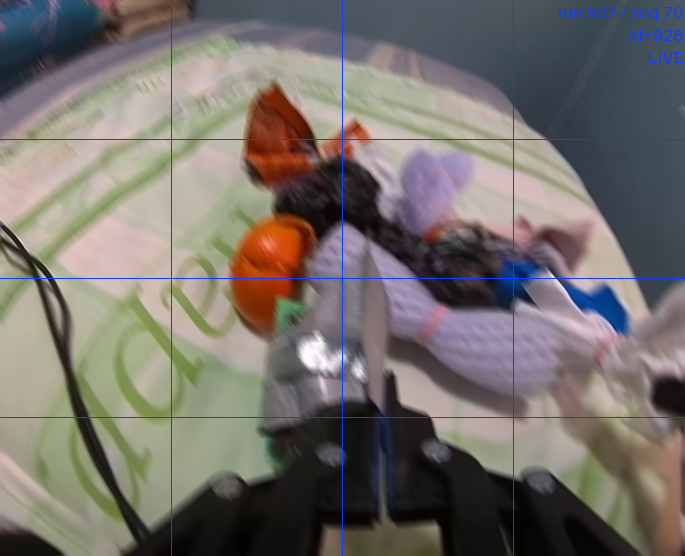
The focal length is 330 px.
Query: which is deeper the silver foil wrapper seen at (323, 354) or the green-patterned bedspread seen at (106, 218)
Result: the green-patterned bedspread
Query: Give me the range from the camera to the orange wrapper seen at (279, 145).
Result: approx. 27.7 cm
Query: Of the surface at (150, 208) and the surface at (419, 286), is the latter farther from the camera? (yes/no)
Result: no
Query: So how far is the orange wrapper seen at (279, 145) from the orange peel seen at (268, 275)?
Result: approx. 15.3 cm
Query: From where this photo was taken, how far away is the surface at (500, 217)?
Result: approx. 33.6 cm
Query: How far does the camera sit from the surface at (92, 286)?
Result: approx. 17.3 cm
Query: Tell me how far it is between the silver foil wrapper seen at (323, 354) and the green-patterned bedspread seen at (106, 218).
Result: approx. 23.3 cm
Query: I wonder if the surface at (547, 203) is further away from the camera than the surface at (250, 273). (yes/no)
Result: yes
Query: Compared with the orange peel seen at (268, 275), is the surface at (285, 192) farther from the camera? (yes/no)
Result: yes
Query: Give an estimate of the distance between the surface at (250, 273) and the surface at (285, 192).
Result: approx. 7.0 cm
